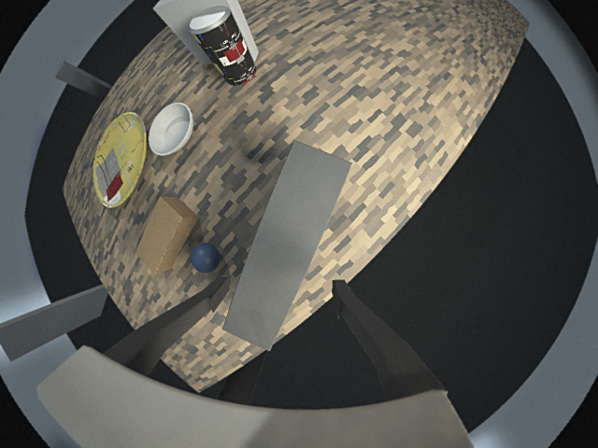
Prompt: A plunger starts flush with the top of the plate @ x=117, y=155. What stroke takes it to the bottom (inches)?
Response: 0.7 in

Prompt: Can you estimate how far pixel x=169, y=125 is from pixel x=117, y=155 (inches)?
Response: 5.9 in

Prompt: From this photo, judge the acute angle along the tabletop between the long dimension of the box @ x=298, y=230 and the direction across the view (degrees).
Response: 68 deg

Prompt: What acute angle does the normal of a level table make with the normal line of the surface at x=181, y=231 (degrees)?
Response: 89 deg

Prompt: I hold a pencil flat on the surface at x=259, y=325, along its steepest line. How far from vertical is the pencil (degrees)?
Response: 90 deg

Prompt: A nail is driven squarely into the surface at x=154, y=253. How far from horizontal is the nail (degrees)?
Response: 90 deg

